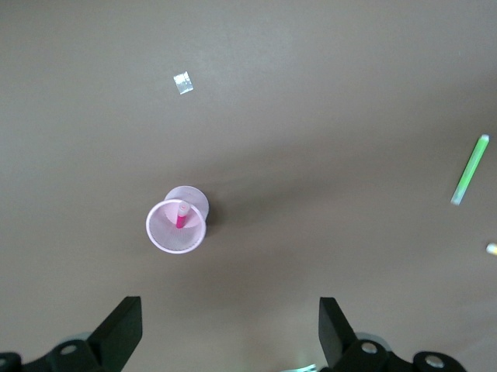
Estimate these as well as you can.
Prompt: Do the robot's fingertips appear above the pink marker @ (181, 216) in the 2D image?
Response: No

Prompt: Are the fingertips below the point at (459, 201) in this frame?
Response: Yes

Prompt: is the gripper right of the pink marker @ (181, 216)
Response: Yes

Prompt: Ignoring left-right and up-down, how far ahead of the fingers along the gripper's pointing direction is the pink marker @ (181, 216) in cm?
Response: Roughly 32.7 cm

